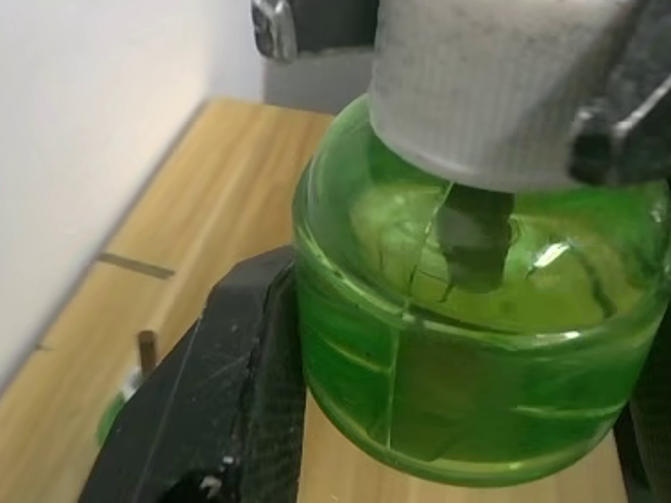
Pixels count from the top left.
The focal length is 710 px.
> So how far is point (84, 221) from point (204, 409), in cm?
37.6
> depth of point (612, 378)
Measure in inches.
2.7
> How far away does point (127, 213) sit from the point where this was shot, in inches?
18.7
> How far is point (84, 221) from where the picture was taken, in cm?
41.6
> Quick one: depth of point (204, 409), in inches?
2.5
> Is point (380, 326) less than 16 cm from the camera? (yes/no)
Yes
